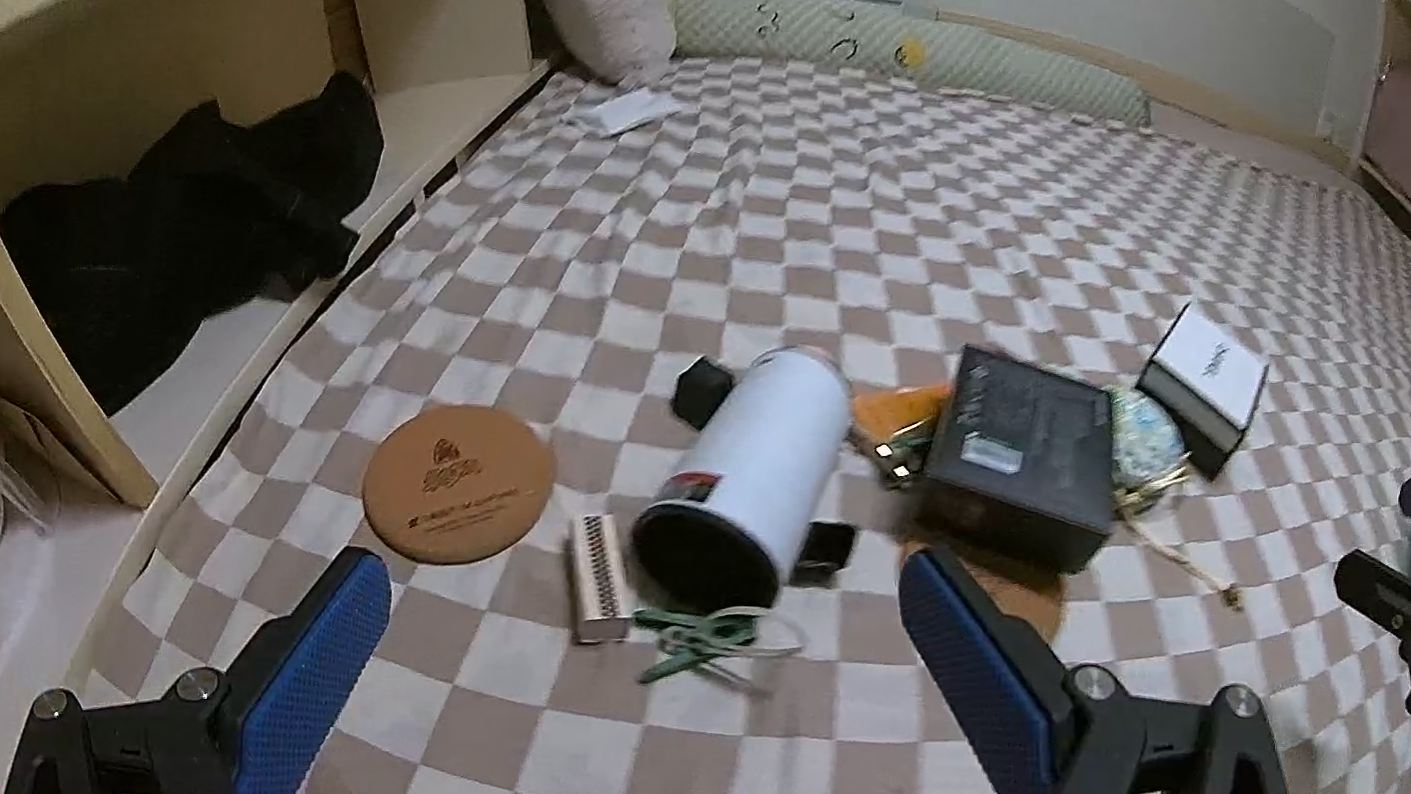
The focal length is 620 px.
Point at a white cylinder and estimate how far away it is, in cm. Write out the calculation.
Location: (720, 537)
Opposite edges: (697, 441), (810, 523)
Size in pixels = √((810 − 697)² + (523 − 441)²) = 140 px
Physical size ≈ 5.9 cm
Depth = focal length × physical size ÷ size in pixels = 620 × 5.9 ÷ 140 = 26.1 cm
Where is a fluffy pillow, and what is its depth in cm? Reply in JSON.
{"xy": [609, 0], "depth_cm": 66.5}
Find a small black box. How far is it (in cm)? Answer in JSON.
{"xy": [1020, 456], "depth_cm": 25.2}
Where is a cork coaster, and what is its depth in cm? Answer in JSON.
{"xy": [459, 483], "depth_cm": 28.8}
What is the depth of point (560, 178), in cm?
54.1
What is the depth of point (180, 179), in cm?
30.7
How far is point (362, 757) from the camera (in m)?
0.190
